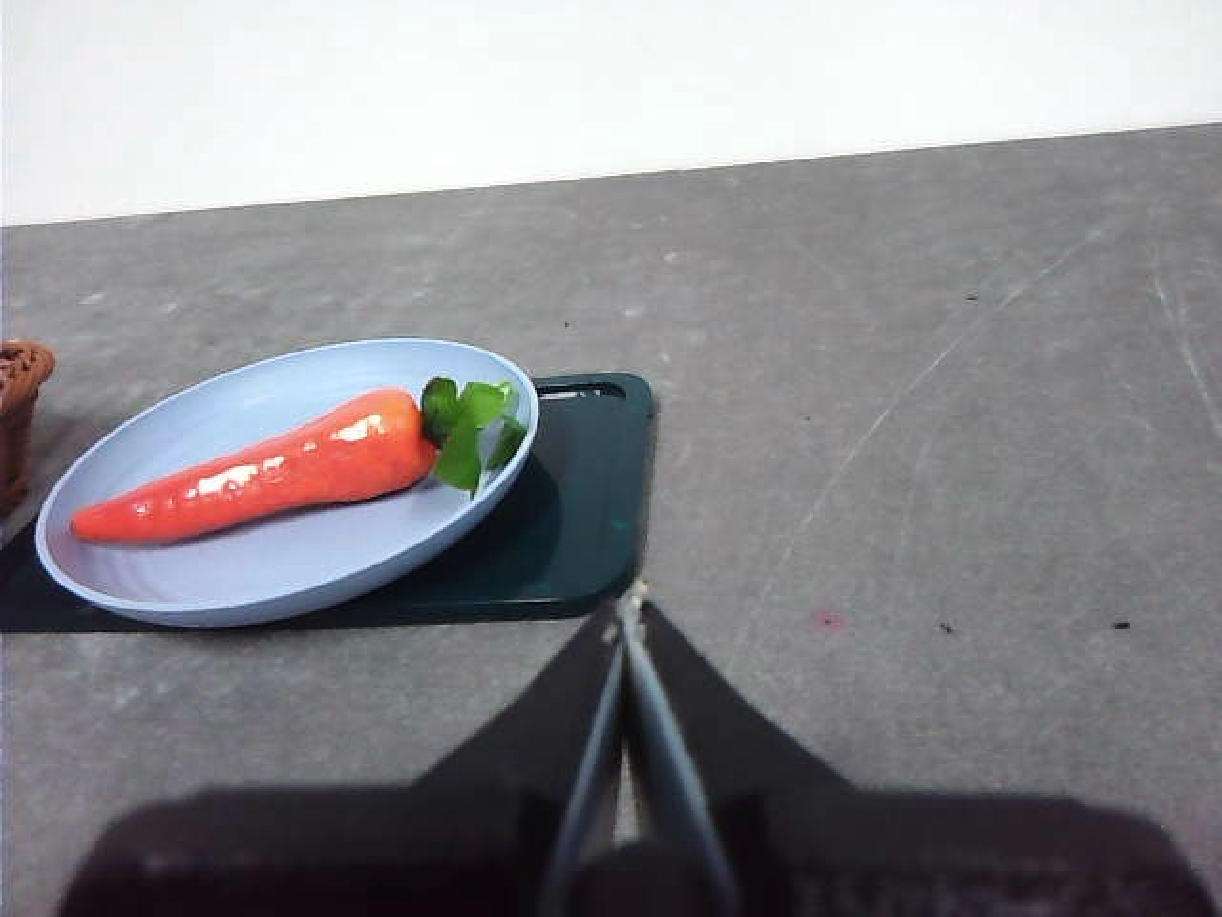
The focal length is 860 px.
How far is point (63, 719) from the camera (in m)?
0.287
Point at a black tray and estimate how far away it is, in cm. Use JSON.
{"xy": [558, 549], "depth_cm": 32.1}
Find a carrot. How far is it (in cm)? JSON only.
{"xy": [367, 449], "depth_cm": 33.5}
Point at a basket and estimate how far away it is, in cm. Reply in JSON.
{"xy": [27, 362], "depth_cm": 38.2}
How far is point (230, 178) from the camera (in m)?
0.763
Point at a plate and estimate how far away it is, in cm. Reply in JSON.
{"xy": [287, 564], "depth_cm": 32.8}
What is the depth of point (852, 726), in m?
0.249
